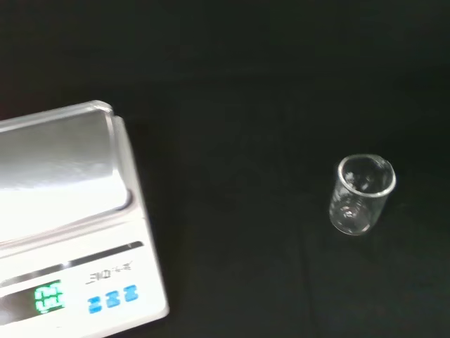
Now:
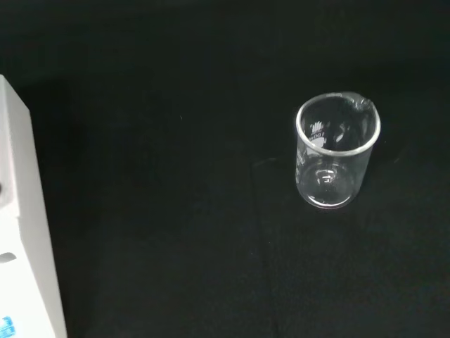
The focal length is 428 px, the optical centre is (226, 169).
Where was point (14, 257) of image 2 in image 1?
[142, 244]
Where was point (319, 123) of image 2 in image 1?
[351, 173]
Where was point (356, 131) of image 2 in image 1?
[377, 182]
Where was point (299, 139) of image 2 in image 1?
[338, 181]
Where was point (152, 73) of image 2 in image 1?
[221, 123]
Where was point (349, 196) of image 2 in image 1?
[367, 227]
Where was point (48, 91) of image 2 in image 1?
[142, 129]
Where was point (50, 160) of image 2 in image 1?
[146, 181]
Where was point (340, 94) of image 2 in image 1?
[368, 155]
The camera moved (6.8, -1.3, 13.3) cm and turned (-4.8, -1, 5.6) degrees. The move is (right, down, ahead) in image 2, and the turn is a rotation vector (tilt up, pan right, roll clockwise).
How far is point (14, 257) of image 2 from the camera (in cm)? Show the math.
Same point in image 1: (142, 244)
Lens distortion: small
With the camera's turn undone = (142, 244) rotated by (4.8, 1, -5.6) degrees = (157, 215)
Shift in x = 157 - 14 = 143 px
Pixels from centre = 157 - 226 = -69 px
Depth = (focal length · move right - pixels from centre · move ahead) / shift = (428 · 6.8 - (-69) · 13.3) / 143 = (2910.4 - (-917.7)) / 143 = 3828.1 / 143 = 26.8 cm
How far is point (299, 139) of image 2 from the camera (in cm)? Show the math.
Same point in image 1: (338, 181)
Lens distortion: small
With the camera's turn undone = (338, 181) rotated by (4.8, 1, -5.6) degrees = (345, 134)
Shift in x = 345 - 299 = 46 px
Pixels from centre = 345 - 226 = 119 px
Depth = (focal length · move right - pixels from centre · move ahead) / shift = (428 · 6.8 - 119 · 13.3) / 46 = (2910.4 - 1582.7) / 46 = 1327.7 / 46 = 28.9 cm
